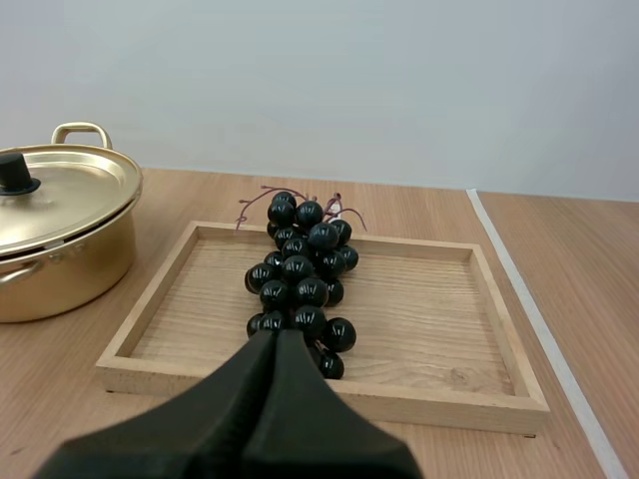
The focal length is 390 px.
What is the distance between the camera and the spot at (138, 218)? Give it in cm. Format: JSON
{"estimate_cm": 39.5}
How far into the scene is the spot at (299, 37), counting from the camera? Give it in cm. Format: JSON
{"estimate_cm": 38.9}
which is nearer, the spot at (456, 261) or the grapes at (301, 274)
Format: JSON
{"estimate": "grapes at (301, 274)"}
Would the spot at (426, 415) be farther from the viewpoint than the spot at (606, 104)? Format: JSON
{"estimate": false}
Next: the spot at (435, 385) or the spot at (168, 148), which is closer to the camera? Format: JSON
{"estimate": "spot at (435, 385)"}
